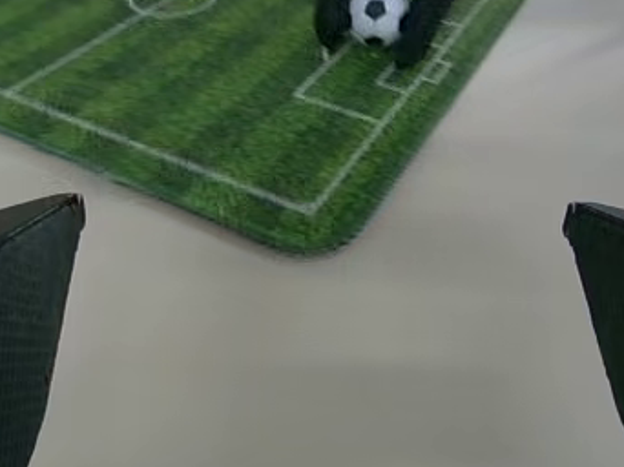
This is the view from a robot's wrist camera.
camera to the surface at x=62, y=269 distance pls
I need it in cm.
9.5 centimeters, roughly.
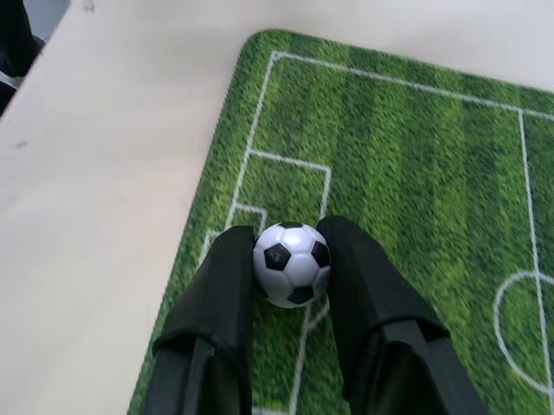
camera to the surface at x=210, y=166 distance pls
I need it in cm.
11.6 centimeters, roughly.
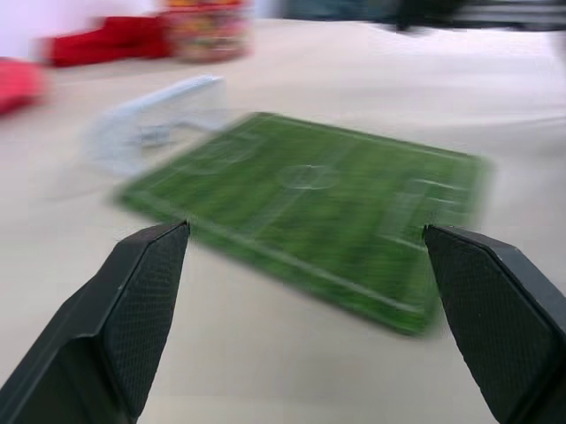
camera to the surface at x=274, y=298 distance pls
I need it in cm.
17.7 centimeters, roughly.
